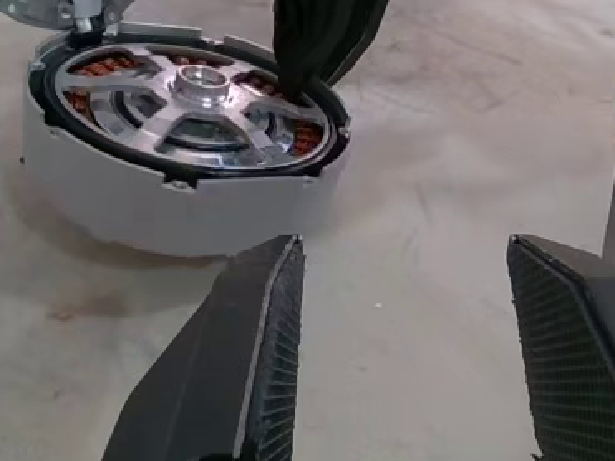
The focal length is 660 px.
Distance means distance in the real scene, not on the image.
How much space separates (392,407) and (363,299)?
0.100 feet

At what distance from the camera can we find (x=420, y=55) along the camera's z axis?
9.74 inches

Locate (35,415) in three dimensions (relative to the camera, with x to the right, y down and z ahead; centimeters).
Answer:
(-5.9, 4.0, 14.4)

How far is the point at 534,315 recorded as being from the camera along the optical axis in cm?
9.8

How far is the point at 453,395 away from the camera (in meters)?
0.154

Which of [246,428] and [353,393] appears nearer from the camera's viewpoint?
[246,428]

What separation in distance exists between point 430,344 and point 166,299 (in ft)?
0.219

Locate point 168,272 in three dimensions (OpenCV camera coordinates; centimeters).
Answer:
(-3.6, 1.1, 17.2)

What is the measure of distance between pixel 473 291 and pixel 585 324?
105 millimetres

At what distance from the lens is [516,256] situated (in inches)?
4.38

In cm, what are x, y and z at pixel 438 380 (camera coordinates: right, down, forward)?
(3.1, 3.6, 15.6)

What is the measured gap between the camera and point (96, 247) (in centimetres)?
17.4

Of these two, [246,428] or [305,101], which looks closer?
[246,428]

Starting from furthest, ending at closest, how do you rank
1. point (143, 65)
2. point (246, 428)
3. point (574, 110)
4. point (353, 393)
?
point (574, 110), point (143, 65), point (353, 393), point (246, 428)

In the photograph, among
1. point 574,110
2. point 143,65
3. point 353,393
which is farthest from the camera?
point 574,110

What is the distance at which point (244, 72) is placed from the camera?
0.199 m

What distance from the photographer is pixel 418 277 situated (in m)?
0.177

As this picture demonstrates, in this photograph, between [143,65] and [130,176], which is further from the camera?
[143,65]

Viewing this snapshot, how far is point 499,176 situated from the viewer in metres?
0.206

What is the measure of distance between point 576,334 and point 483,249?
11.3 cm

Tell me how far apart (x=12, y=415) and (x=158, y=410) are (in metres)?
0.092

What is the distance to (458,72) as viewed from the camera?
0.243 meters

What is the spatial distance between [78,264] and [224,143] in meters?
0.049
